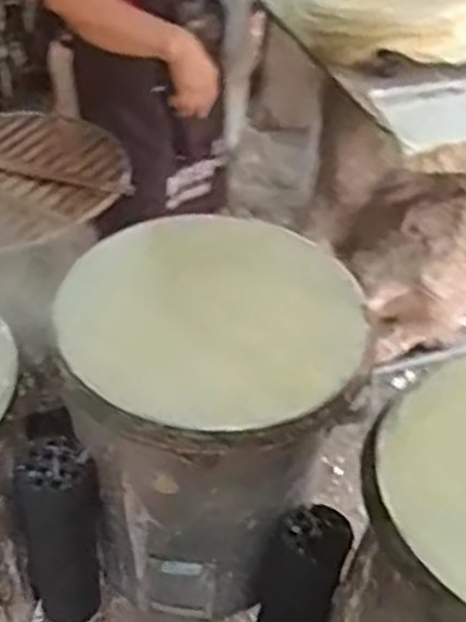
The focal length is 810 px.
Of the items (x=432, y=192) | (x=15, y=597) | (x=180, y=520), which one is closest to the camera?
(x=180, y=520)

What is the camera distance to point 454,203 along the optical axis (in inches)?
74.49

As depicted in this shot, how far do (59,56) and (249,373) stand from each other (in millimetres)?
825

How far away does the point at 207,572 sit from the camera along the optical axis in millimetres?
1131

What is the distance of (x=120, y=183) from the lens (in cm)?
129.5

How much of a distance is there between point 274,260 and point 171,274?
0.133 metres

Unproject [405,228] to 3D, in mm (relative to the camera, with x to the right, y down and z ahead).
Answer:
(373, -170, 1919)

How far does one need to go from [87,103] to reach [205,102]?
24.8 centimetres

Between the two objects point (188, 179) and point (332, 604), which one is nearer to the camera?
point (332, 604)

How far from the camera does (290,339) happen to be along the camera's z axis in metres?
1.069

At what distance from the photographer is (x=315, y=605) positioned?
1219mm

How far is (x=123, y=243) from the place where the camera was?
43.78 inches

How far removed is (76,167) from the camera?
1337 millimetres

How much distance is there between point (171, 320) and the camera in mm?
1082

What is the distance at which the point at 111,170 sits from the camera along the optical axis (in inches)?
52.09

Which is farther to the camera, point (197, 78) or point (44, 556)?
point (197, 78)

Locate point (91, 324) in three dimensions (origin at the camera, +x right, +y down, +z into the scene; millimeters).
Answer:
(-187, 18, 1069)

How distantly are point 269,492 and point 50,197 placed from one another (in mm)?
572

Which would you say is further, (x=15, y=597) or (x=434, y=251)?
(x=434, y=251)

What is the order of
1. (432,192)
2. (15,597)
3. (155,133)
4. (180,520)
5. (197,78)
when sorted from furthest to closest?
(432,192)
(155,133)
(197,78)
(15,597)
(180,520)

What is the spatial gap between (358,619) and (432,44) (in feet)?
3.734

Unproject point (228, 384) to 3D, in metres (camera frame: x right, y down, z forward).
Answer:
(-0.007, 0.098, 1.071)

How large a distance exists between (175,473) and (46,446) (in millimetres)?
199
